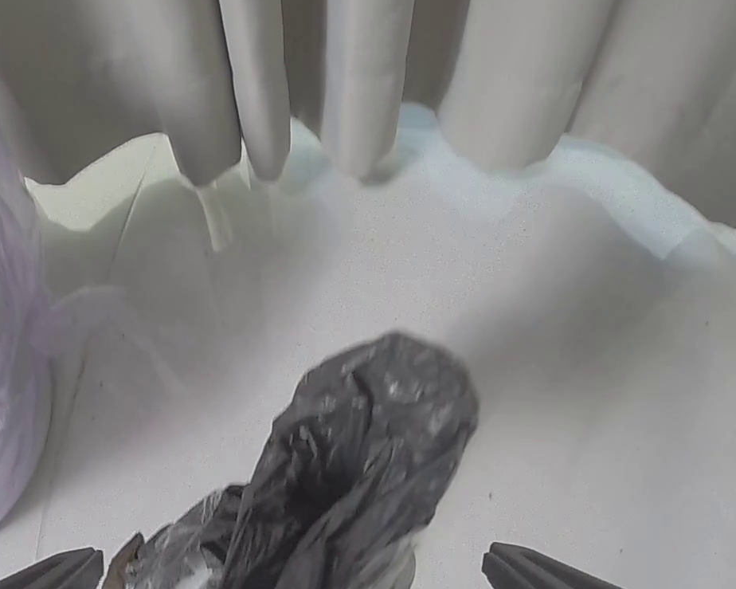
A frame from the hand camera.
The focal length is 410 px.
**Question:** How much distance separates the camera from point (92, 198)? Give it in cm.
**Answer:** That's 33.9 centimetres.

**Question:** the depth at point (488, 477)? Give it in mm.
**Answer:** About 223 millimetres.

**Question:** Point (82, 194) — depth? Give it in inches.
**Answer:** It's about 13.5 inches away.

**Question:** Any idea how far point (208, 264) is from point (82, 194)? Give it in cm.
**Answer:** I get 18.4 centimetres.

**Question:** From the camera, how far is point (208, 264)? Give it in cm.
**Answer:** Roughly 29.7 centimetres from the viewpoint.

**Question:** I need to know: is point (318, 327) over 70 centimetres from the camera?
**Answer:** nope

